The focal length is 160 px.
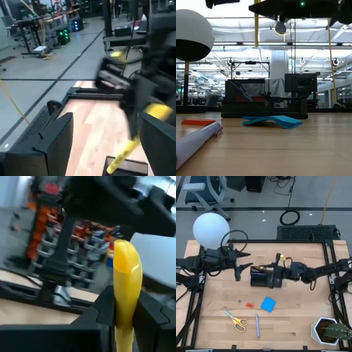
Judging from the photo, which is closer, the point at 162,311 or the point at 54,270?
the point at 162,311

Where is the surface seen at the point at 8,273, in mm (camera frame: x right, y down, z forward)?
(-305, 35, 642)

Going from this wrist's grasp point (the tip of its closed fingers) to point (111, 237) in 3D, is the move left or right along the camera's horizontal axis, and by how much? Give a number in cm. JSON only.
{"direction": "right", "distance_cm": 30.7}

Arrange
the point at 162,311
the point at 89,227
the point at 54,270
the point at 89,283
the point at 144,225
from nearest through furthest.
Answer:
1. the point at 162,311
2. the point at 144,225
3. the point at 54,270
4. the point at 89,227
5. the point at 89,283

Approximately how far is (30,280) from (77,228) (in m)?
1.533

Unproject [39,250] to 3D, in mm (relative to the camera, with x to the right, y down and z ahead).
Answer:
(-634, -183, 2163)

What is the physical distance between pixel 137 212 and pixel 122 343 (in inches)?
3.83

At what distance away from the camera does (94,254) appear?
2.118m

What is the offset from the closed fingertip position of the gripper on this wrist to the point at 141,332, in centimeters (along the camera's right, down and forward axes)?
(0.3, 1.5, -3.3)

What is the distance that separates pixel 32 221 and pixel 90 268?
1.100 meters

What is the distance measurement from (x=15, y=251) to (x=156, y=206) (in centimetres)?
308.4

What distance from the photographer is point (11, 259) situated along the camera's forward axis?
2553 mm

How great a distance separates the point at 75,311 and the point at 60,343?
52.9 cm

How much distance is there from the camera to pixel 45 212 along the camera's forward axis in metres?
2.183

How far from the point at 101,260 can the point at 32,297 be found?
1704 mm

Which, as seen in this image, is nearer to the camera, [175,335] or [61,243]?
[175,335]

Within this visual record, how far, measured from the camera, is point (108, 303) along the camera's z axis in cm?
7.6

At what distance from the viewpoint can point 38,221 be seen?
7.376ft

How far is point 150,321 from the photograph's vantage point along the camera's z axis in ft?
0.206

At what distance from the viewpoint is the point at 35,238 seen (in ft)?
7.641

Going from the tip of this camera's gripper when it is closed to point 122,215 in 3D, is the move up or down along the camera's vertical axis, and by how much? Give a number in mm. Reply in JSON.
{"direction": "up", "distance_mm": 62}

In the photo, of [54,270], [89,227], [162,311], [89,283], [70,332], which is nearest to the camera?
[70,332]

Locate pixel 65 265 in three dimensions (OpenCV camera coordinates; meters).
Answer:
(-0.069, 0.004, 0.499)

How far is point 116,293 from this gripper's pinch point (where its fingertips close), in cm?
2.7

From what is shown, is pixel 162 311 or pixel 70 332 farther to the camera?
pixel 162 311

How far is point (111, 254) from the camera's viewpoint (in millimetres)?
2219

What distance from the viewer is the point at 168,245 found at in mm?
331
